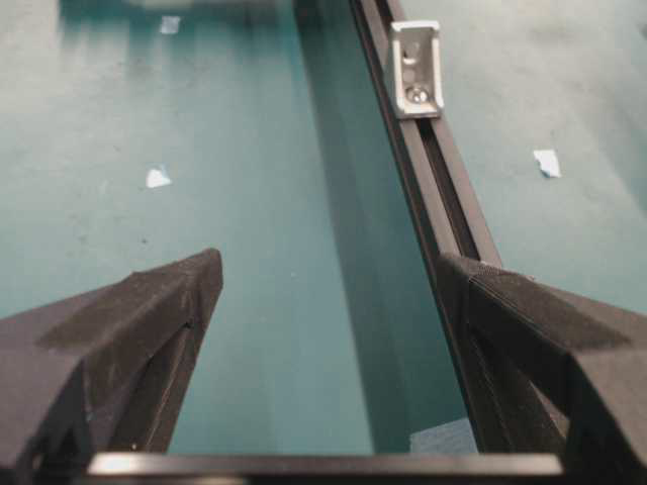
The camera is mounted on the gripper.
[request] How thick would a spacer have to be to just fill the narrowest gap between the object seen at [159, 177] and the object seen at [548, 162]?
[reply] 16.8 cm
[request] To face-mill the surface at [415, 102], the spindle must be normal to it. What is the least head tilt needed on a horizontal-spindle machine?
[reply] 85 degrees
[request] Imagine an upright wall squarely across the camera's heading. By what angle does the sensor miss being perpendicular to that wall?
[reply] 41 degrees
